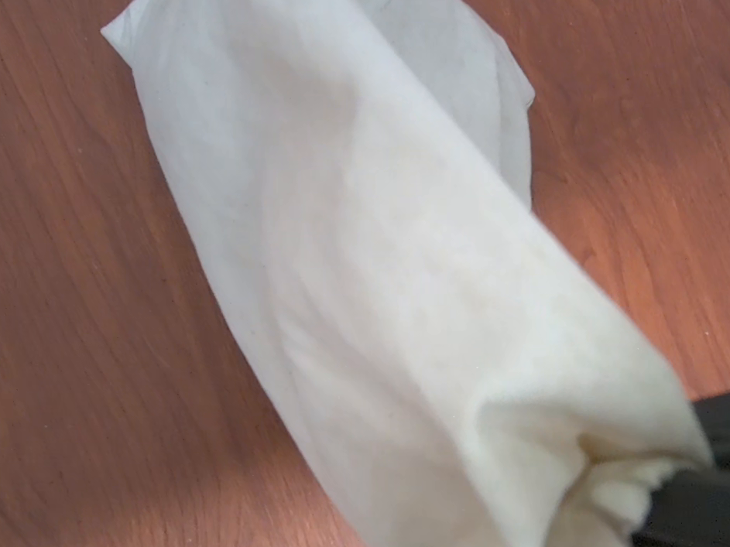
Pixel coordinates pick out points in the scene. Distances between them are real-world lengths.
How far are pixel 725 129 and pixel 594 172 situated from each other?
0.107m

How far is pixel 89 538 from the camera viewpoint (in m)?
0.206

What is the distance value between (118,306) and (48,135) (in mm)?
76

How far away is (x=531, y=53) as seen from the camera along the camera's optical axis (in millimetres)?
309

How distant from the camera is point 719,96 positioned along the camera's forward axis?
326mm

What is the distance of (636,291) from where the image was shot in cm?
27.5

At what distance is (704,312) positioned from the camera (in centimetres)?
27.9

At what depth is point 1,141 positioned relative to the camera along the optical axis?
0.249 meters

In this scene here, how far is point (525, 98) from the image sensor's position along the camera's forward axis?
296 millimetres

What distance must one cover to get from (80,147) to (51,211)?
30mm

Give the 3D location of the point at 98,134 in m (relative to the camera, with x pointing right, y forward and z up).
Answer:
(-0.113, 0.257, 0.054)

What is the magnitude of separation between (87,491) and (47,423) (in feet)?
0.097

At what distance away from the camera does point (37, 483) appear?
0.691 ft

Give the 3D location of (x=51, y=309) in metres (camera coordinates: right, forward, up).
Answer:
(-0.125, 0.231, -0.016)

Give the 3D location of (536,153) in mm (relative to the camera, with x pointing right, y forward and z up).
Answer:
(97, 290, 61)

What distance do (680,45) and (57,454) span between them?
397 millimetres

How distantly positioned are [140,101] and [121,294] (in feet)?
0.257

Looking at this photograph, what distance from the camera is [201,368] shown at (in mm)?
231
